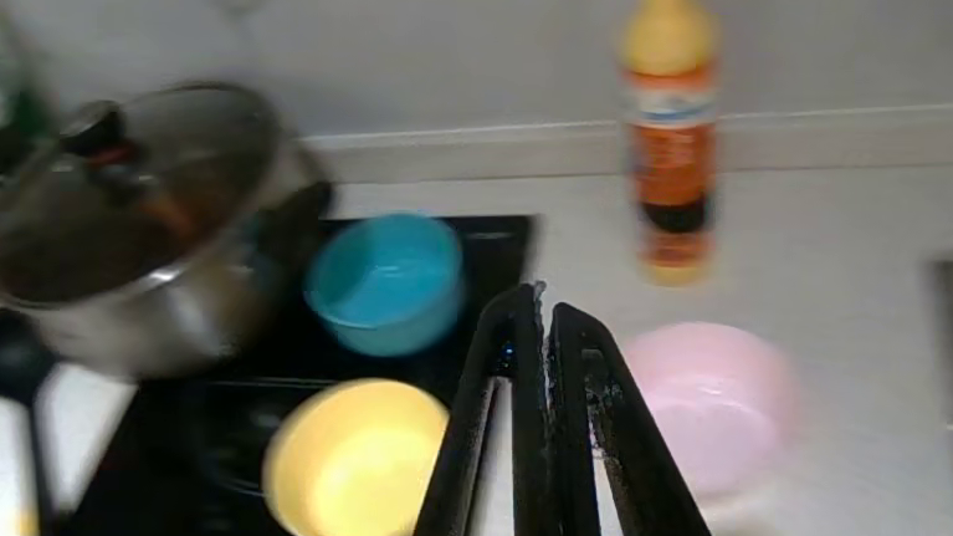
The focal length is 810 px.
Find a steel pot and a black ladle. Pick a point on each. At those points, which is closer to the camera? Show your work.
Steel pot: at (150, 226), depth ~ 59.8 cm
Black ladle: at (6, 361), depth ~ 66.3 cm
Comparison: 59.8 < 66.3
Answer: steel pot
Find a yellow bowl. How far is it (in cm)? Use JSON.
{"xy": [349, 460], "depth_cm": 57.3}
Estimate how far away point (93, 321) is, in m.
0.547
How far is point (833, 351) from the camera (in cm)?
55.8
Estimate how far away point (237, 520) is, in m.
0.559
